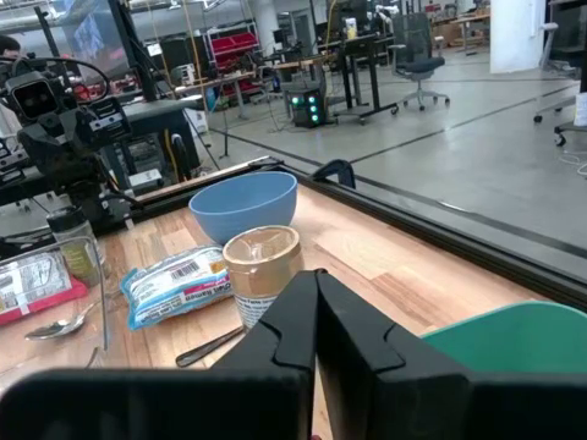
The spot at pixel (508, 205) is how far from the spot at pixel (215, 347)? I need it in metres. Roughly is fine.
The distance is about 2.52 m.

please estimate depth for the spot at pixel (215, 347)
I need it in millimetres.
Estimated at 366 mm.

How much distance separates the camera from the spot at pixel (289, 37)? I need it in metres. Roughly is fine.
About 5.05 m from the camera.

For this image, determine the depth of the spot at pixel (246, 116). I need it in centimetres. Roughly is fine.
Looks like 578 cm.

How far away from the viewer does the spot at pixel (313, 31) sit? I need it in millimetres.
It's about 4906 mm away.

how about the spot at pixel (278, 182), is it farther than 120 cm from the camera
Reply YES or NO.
NO

